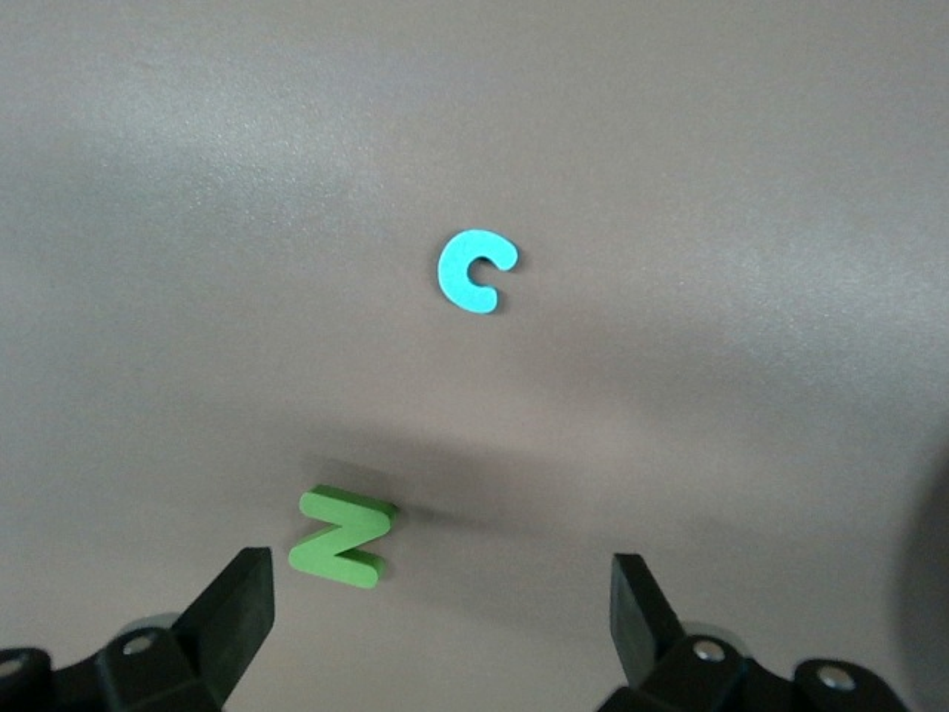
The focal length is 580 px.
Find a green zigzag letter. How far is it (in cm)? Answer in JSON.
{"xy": [328, 555], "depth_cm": 19.6}
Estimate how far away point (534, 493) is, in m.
0.195
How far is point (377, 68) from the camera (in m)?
0.174
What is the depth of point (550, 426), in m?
0.191
